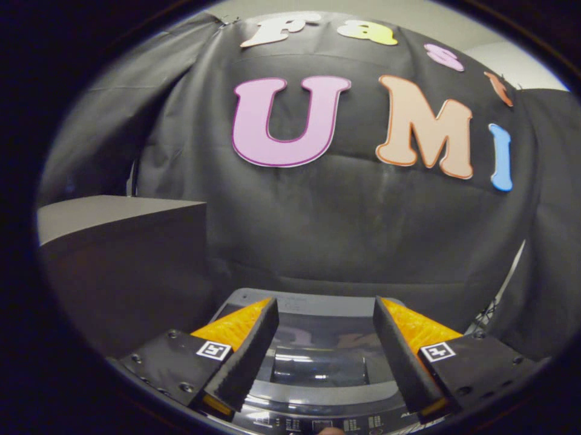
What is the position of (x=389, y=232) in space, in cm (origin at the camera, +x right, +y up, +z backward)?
(23.1, -3.9, -42.4)

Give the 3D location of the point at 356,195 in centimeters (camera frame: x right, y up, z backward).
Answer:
(14.3, 5.7, -41.9)

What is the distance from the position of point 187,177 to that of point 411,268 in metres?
0.673

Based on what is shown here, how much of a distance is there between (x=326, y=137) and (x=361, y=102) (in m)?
0.135

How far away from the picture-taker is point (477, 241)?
0.382 metres

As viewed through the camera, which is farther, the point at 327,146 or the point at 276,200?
the point at 276,200

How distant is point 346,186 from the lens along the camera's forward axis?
1.374 feet

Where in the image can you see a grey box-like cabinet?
[122, 241]

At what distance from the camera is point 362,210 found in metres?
0.425

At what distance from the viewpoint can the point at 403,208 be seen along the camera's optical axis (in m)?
0.405

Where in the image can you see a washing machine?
(316, 396)

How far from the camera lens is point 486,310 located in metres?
0.420

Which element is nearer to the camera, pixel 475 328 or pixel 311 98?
pixel 311 98

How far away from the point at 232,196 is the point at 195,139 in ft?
0.741

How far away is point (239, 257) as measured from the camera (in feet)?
1.690

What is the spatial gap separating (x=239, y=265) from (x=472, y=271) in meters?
0.716

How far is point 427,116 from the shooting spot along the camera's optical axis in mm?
331

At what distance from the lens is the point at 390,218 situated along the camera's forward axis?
416 mm
